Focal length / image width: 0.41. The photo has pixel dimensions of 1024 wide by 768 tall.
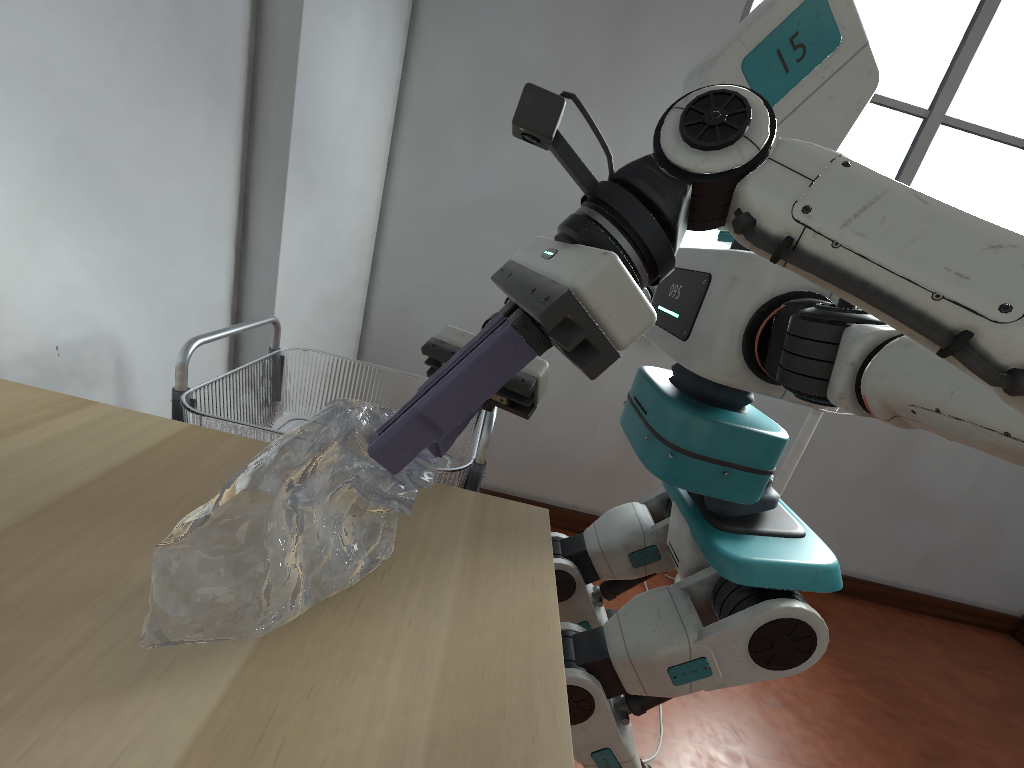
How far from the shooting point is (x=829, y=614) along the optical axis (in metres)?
1.713

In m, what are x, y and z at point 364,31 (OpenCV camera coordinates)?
(-0.341, -0.816, 1.029)

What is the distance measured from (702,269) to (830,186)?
41.8 centimetres

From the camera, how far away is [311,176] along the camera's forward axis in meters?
0.956

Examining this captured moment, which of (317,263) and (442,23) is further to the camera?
(442,23)

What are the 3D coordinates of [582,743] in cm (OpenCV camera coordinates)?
(11.7, 59.7, 73.8)

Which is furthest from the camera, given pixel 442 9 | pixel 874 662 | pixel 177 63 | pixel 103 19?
pixel 874 662

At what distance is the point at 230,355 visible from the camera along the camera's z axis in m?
0.966

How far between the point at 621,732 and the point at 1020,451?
0.734 meters

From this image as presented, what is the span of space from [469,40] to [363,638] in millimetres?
1543

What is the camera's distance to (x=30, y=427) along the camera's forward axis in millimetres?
426

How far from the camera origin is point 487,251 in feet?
4.857

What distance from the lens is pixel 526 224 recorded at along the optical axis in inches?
57.17

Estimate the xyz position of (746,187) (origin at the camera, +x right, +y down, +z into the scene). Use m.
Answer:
(0.122, -0.103, 0.232)

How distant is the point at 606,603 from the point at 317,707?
1377mm

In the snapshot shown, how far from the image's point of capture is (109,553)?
322 millimetres

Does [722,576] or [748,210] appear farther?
[722,576]

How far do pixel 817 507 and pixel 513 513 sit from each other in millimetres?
1767

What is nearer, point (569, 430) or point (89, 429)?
point (89, 429)

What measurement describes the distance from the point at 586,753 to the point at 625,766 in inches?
2.85

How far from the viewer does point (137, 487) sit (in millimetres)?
389

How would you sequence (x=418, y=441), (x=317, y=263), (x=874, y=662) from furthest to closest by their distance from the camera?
(x=874, y=662) > (x=317, y=263) > (x=418, y=441)

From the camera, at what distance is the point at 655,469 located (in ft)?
2.161
